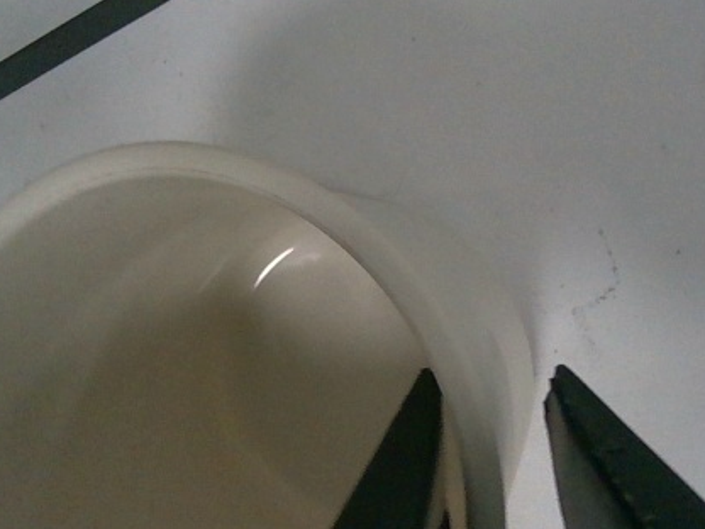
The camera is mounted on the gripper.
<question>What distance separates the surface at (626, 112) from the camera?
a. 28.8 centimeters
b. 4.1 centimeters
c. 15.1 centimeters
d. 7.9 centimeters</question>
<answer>c</answer>
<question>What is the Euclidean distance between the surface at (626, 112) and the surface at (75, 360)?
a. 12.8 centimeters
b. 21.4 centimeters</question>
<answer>a</answer>
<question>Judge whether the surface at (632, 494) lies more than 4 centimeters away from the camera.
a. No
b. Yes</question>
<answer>b</answer>
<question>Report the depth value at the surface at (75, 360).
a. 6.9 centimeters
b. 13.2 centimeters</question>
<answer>b</answer>
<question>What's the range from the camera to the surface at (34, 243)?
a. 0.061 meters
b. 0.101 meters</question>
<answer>b</answer>
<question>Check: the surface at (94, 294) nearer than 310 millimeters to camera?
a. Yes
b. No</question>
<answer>a</answer>
